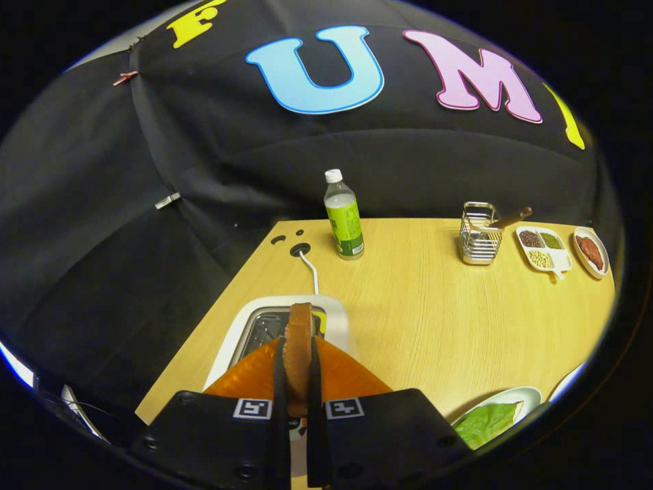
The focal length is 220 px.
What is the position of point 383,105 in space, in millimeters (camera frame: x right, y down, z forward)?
(146, -374, 411)

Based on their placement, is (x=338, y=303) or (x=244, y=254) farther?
(x=244, y=254)

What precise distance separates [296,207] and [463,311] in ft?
1.891

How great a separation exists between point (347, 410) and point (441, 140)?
587 mm

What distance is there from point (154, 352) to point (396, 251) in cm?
85.1

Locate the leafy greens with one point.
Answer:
(486, 423)

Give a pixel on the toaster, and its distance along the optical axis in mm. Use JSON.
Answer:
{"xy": [336, 317], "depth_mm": 184}

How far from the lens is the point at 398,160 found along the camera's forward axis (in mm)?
510

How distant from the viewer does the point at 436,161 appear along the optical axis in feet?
1.570

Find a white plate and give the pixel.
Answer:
(522, 395)

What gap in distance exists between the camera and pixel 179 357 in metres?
0.332

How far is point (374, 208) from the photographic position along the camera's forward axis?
2.079 feet

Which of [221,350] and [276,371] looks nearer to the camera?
[276,371]

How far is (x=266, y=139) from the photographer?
0.547 meters

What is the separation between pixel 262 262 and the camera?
1.888 feet

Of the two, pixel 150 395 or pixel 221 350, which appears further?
pixel 150 395

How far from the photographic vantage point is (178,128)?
1.784 ft

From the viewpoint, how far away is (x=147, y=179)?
0.586 metres

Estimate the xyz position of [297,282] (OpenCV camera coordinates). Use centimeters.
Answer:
(-6.2, 9.4, 47.6)

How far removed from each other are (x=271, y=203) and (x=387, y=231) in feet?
1.272
